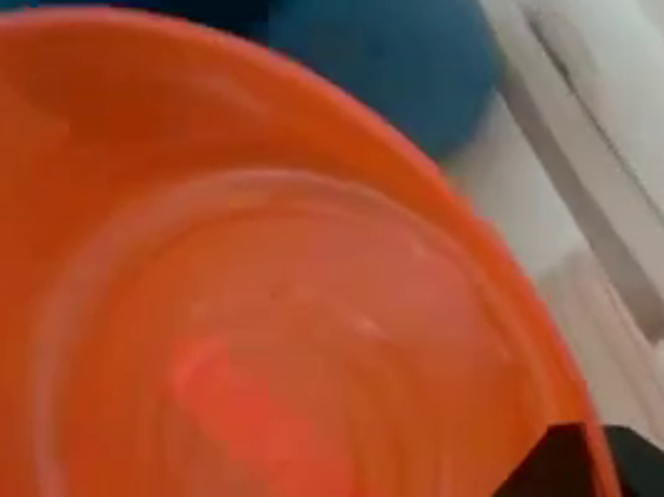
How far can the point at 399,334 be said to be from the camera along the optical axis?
126 millimetres

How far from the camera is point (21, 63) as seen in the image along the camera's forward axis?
116 mm

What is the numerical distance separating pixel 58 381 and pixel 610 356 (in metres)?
0.126

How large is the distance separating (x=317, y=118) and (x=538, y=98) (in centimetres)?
12.3

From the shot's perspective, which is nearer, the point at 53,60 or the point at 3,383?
the point at 53,60

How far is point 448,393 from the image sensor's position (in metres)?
0.124

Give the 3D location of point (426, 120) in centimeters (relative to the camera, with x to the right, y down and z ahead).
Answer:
(2.3, -3.0, 19.3)

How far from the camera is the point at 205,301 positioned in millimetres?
138

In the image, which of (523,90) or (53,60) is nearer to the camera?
(53,60)

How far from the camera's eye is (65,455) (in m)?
0.146

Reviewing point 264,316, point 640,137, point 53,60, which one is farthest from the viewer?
point 640,137

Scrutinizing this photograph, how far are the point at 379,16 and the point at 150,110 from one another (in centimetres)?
5.2

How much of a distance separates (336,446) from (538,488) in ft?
0.190

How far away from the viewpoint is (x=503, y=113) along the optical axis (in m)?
0.219

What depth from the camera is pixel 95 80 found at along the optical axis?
0.381 ft

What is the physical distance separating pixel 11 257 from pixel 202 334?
0.030 metres

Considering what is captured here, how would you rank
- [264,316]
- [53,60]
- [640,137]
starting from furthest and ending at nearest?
1. [640,137]
2. [264,316]
3. [53,60]

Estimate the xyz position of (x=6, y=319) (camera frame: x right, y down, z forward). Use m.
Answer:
(-0.050, 0.012, 0.141)

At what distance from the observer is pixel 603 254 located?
0.655 ft

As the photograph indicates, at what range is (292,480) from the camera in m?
0.136

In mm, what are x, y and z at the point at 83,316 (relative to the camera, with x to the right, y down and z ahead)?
(-39, 12, 143)

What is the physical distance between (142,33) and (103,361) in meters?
0.060
